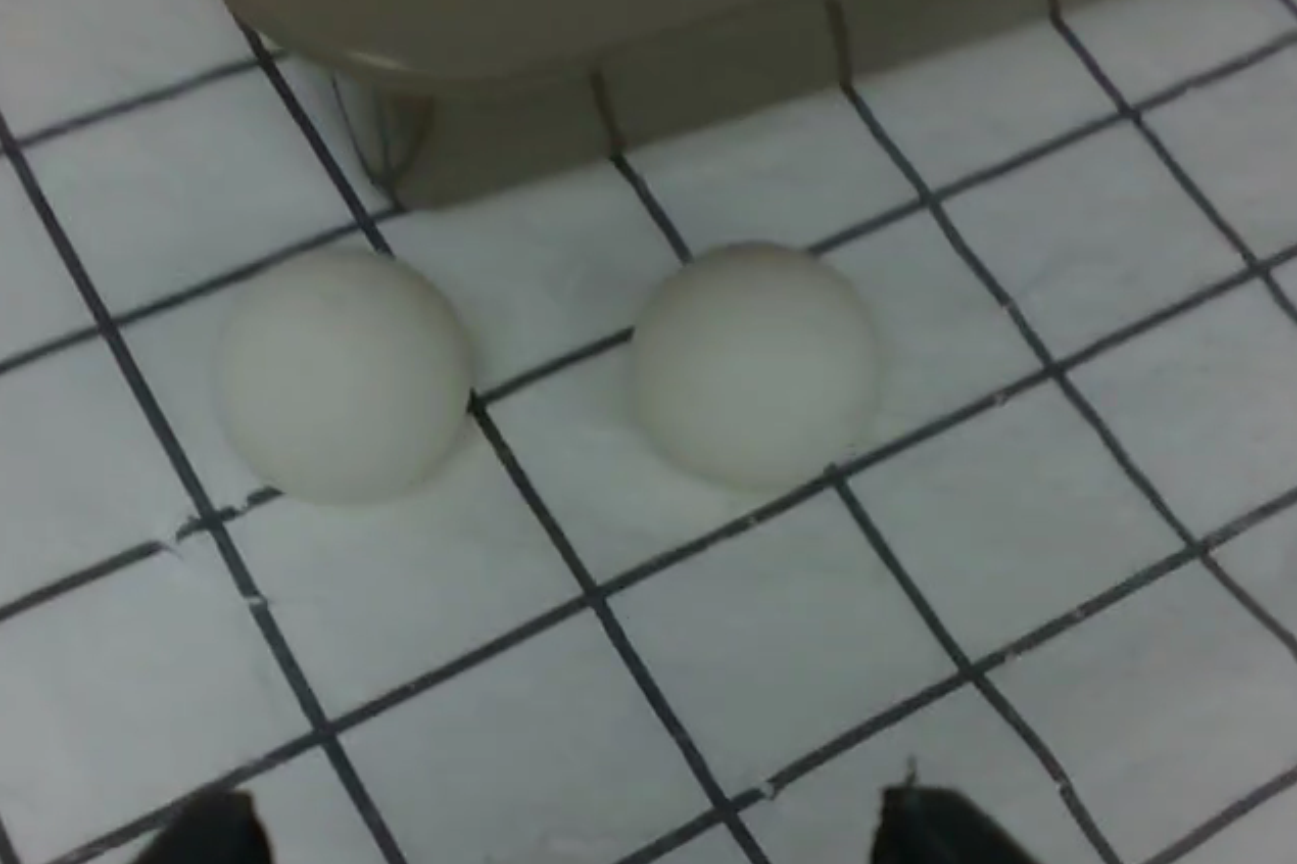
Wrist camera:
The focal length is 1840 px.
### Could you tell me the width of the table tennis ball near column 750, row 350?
3.9 cm

